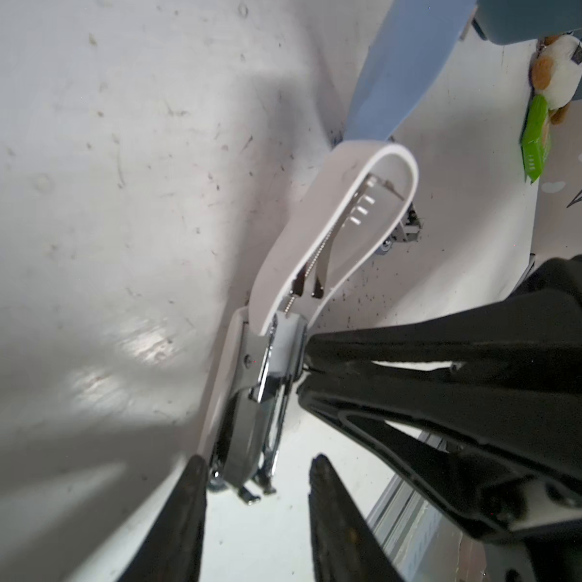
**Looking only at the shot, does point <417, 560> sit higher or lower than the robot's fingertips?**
lower

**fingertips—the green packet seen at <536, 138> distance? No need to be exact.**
~18 inches

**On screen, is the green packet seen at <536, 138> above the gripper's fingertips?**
yes

